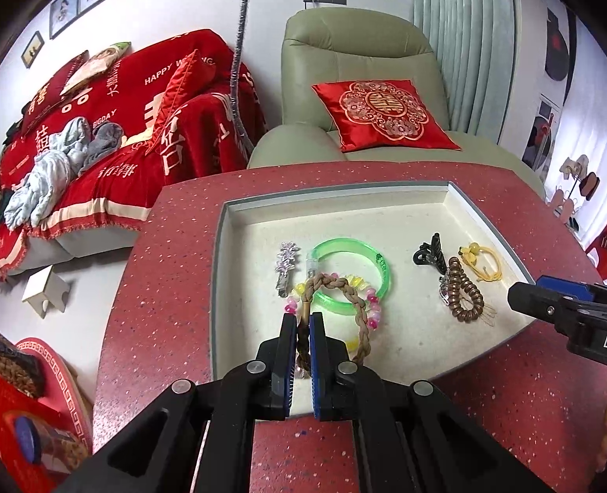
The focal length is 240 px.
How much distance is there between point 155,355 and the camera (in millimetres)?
166

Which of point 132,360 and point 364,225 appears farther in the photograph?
point 364,225

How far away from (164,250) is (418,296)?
0.276m

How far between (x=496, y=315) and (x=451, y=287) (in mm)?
65

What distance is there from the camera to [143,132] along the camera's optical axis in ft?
3.027

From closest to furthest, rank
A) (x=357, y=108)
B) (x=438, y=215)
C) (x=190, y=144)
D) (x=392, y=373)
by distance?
(x=392, y=373), (x=438, y=215), (x=190, y=144), (x=357, y=108)

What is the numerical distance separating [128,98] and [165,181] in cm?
86.1

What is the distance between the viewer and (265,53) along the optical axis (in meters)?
1.028

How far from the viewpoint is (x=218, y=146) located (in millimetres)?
610

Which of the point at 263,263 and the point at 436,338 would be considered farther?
the point at 263,263

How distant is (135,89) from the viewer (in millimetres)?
846

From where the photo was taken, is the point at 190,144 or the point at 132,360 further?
the point at 190,144

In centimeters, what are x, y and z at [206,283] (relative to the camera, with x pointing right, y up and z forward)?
(-9.5, -3.5, 22.0)

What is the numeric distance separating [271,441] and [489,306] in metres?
0.222

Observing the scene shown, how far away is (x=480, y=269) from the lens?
209mm

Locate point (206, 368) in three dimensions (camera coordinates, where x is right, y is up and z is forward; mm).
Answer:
(-76, -94, 161)

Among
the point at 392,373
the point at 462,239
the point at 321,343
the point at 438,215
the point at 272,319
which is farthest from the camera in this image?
the point at 438,215

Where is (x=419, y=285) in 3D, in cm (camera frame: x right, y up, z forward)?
(10.7, -3.5, 20.2)

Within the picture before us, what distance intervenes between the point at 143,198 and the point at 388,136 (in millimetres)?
792

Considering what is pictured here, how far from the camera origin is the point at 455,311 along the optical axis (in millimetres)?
172

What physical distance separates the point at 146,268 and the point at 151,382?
5.30 inches

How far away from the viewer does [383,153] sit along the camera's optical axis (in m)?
0.620

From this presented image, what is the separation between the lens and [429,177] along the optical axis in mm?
353
